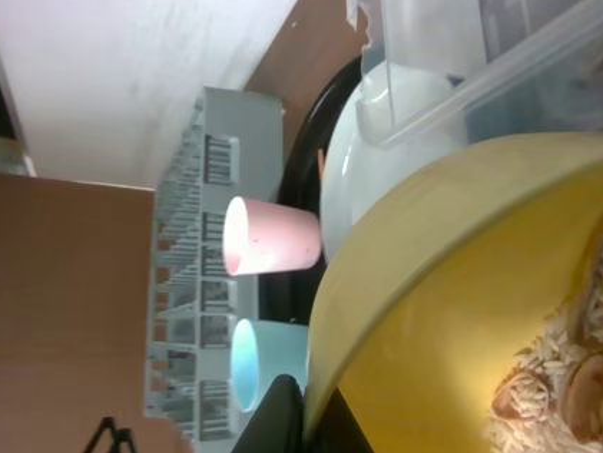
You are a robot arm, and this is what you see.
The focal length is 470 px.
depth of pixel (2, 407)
99.9 cm

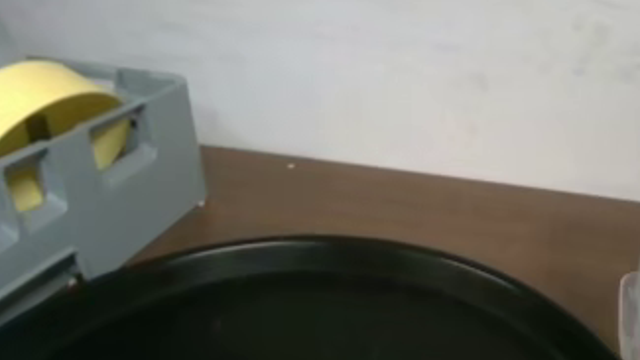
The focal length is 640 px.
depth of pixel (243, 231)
52.9 cm

